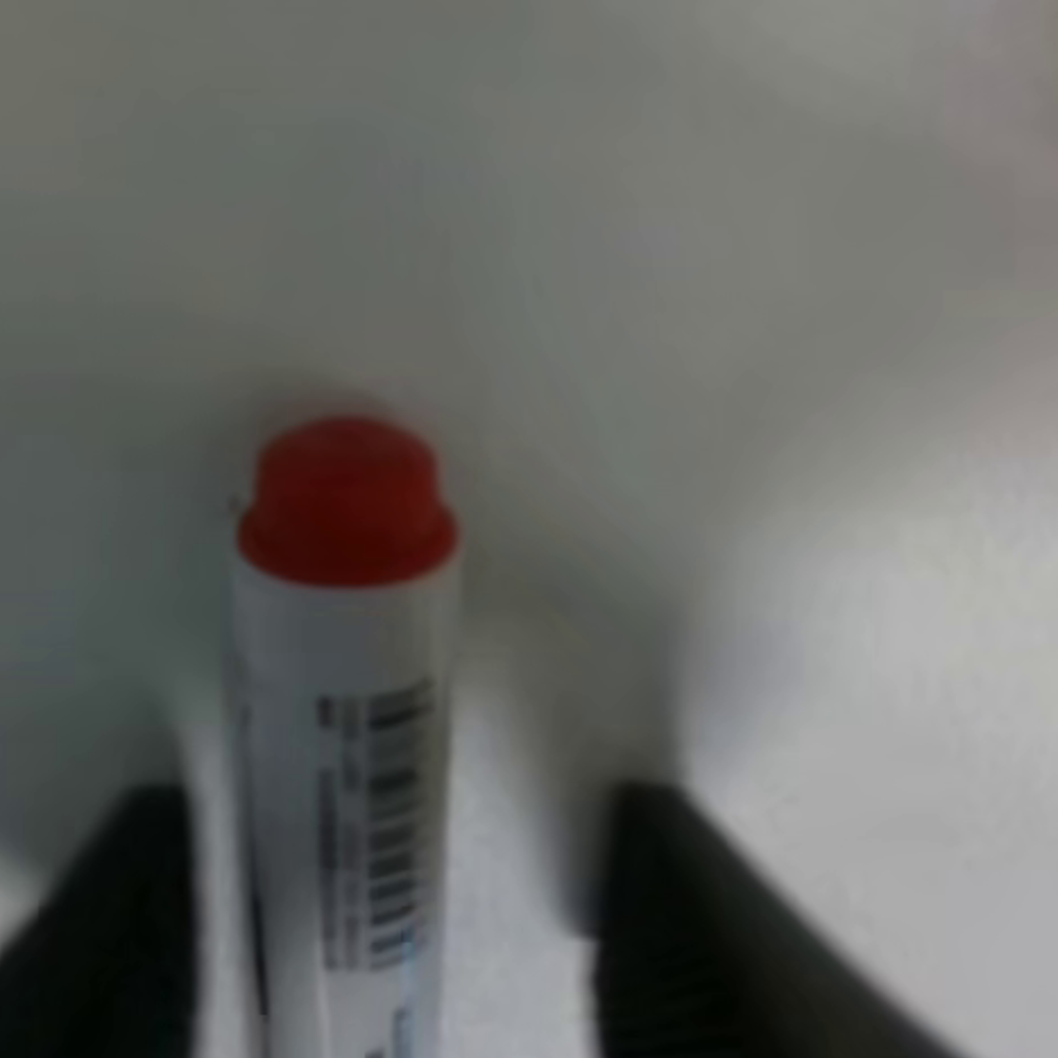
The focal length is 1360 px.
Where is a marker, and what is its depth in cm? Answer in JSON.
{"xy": [347, 565], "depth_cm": 8.5}
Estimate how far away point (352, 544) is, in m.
0.085
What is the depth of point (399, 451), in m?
0.089
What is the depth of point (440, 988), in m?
0.109
